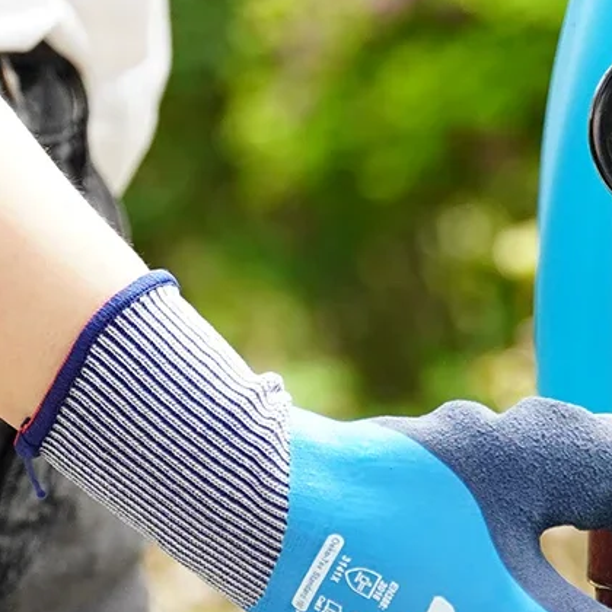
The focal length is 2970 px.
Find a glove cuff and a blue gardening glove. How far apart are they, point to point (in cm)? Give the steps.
Glove cuff: pixel (174, 434), depth ≈ 71.2 cm
Blue gardening glove: pixel (455, 611), depth ≈ 72.2 cm
Offset in the image plane ≈ 8.0 cm
Depth offset = 72.2 - 71.2 = 1.0 cm
Distance = √(offset in the image plane² + depth offset²) = √(8.0² + 1.0²) = 8.1 cm
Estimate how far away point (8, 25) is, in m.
0.81
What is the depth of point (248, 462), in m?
0.72
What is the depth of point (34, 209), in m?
0.71
